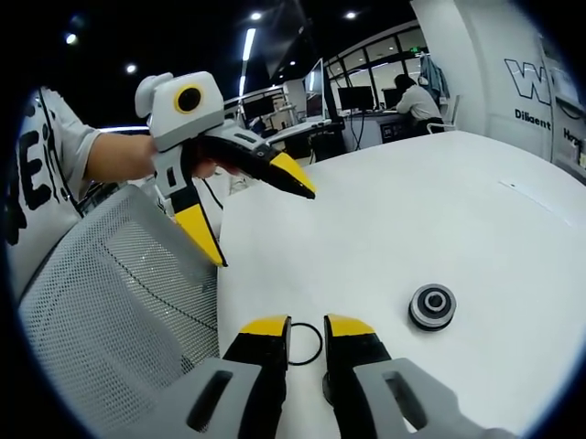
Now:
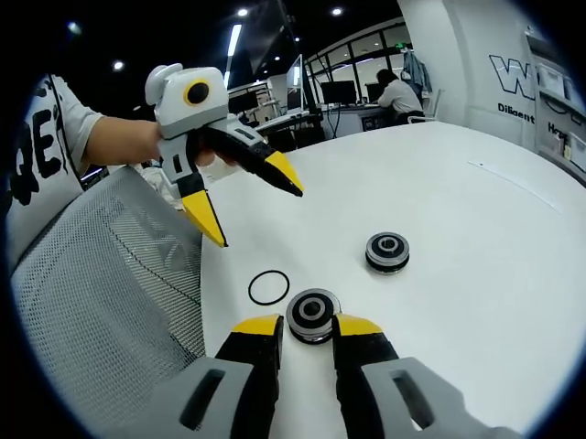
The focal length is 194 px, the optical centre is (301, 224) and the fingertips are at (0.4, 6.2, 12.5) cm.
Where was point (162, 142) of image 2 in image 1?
[156, 155]
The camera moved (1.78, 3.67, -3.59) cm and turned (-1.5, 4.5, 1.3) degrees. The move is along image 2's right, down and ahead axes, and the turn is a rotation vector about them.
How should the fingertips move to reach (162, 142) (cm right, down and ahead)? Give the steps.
Match in image 1: (156, 155)
Lens distortion: too large to triangulate
Estimated depth ≈ 14.5 cm
Right of the camera ≈ -14.0 cm
Down from the camera ≈ -8.3 cm
Offset = (right, down, depth) − fingertips = (-14.0, -8.3, 14.5) − (0.4, 6.2, 12.5) = (-14.4, -14.5, 2.0) cm
Would the fingertips close on that exact spot? no
